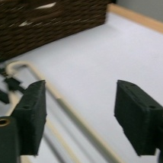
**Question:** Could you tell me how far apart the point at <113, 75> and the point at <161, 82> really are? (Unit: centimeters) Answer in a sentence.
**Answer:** In the real scene, the point at <113, 75> and the point at <161, 82> are separated by 8.4 centimeters, point to point.

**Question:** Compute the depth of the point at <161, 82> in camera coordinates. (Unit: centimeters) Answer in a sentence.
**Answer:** Relative to the camera, the point at <161, 82> sits at a depth of 31.3 centimeters.

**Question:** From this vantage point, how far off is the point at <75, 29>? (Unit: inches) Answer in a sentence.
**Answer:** The range from the camera to the point at <75, 29> is 16.8 inches.

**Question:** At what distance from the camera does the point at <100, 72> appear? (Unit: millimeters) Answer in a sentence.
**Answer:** The distance between the lens and the point at <100, 72> is 332 millimeters.

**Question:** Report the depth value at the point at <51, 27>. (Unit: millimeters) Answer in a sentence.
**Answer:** The point at <51, 27> lies at roughly 378 millimeters from the camera.

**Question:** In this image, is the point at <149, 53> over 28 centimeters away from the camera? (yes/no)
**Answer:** Yes.

